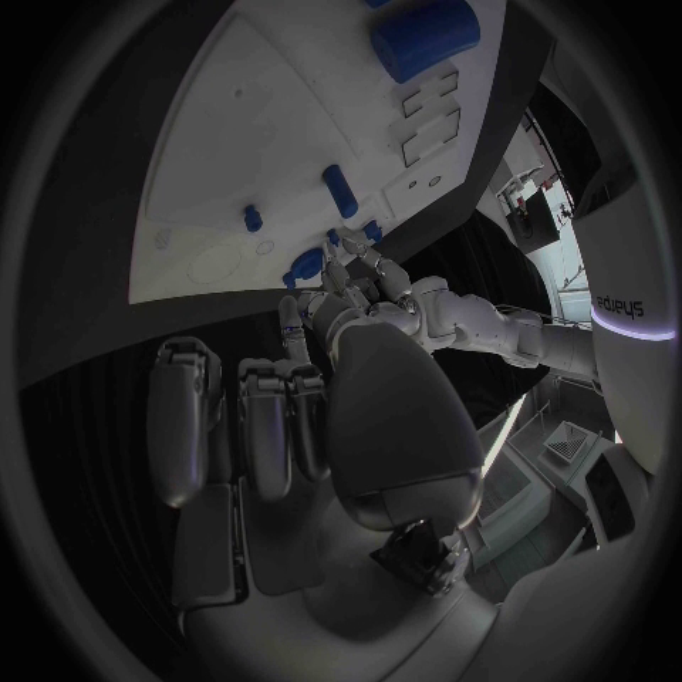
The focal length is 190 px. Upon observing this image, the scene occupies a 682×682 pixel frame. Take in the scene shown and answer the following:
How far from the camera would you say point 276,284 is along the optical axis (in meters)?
0.315

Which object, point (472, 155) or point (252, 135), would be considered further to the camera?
point (472, 155)

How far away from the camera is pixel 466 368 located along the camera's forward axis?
115.5 cm

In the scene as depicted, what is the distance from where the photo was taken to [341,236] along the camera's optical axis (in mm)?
284

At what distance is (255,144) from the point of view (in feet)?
0.291

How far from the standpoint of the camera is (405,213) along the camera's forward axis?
1.037 feet

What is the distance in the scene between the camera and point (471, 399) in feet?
3.872

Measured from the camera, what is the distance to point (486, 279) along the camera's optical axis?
1152 millimetres

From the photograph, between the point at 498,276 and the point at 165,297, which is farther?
the point at 498,276

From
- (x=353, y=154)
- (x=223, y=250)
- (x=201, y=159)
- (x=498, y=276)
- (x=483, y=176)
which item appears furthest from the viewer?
(x=498, y=276)

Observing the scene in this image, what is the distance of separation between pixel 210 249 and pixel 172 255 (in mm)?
39

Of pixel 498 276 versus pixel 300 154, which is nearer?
pixel 300 154

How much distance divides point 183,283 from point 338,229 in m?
0.210

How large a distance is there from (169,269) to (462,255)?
1.524 meters

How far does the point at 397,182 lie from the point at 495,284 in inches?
58.16

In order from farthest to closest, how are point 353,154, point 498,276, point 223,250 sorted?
point 498,276
point 223,250
point 353,154

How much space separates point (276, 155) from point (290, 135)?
0.049ft

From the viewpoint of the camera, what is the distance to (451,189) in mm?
293

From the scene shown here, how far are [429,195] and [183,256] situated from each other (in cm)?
36.9

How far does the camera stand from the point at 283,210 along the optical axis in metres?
0.162

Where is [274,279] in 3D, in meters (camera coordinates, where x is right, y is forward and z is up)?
(-0.098, 0.295, 0.079)

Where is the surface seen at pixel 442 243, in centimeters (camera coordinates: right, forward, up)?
(73.9, 114.8, 53.6)

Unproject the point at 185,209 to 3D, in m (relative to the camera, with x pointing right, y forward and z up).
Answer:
(-0.103, 0.095, 0.072)
